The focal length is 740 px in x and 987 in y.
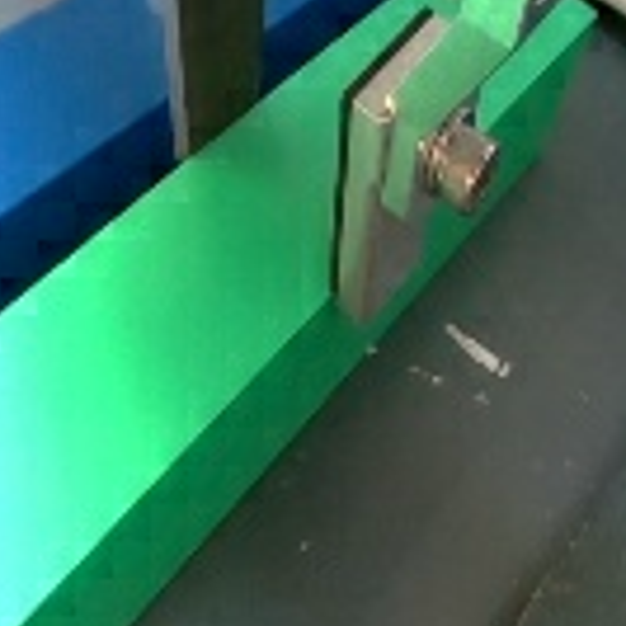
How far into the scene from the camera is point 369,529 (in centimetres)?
16.0

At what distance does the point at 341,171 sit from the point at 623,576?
80mm

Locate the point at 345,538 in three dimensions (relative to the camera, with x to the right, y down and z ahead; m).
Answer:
(0.007, 0.037, 0.158)

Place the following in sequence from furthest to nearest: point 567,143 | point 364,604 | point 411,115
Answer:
point 567,143 → point 364,604 → point 411,115

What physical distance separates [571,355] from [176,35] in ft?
0.379

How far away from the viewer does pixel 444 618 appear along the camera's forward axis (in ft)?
0.501

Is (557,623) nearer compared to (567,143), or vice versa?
(557,623)

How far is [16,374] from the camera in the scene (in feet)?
0.399

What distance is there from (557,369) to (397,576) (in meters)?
0.063

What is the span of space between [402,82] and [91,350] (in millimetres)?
62

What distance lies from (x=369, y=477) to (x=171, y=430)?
5.8 centimetres

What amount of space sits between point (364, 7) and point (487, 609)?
0.122 meters

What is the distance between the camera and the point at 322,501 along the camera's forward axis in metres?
0.161

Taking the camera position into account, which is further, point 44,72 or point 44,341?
point 44,72

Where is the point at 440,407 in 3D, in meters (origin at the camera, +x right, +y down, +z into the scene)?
(0.030, 0.017, 0.178)

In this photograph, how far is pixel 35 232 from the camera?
0.148 metres

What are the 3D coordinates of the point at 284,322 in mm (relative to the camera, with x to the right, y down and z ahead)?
(-5, 1, 137)

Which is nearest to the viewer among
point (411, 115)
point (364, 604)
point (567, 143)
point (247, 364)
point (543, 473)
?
point (411, 115)

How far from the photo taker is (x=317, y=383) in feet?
0.527

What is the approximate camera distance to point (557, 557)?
0.164m

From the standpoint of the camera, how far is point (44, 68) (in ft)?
0.524

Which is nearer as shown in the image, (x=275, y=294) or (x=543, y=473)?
(x=275, y=294)

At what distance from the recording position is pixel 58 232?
15.4cm
